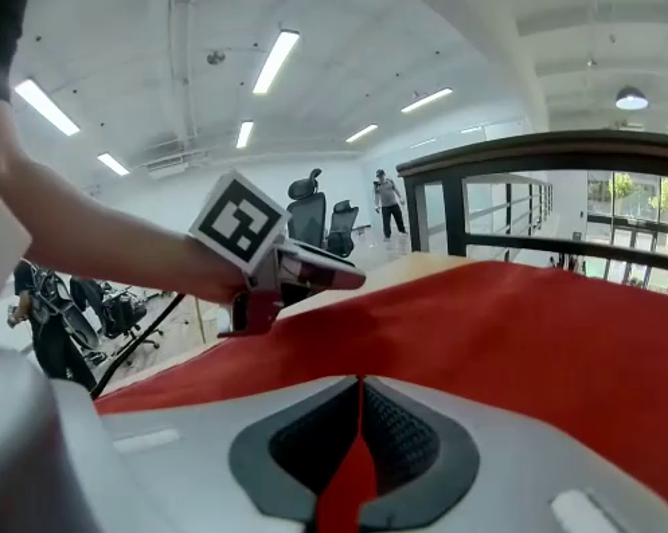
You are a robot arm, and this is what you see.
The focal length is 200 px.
The real-world distance between pixel (487, 305) and pixel (264, 258) is approximately 0.9 feet.
The range from the camera to pixel (362, 93) is 13.6 feet.
Pixel (449, 141) and pixel (342, 126) sit about 10.7 feet from each other.
